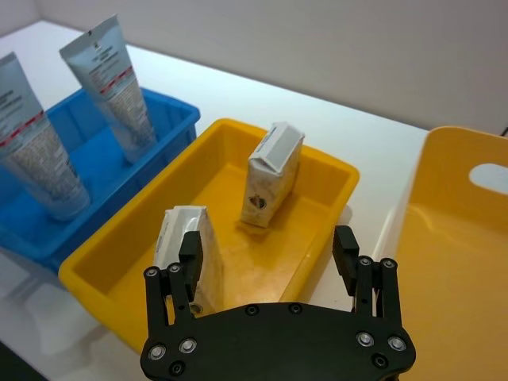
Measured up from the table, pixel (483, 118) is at 34 millimeters.
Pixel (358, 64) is 68 millimeters above the table.
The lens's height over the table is 308 millimeters.
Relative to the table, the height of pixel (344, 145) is 0 millimeters.
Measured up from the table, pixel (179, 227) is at 106 millimeters.
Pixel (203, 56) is 15 millimeters above the table.
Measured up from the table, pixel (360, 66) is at 66 millimeters.
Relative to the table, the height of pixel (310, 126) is 0 millimeters.
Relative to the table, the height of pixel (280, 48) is 64 millimeters.
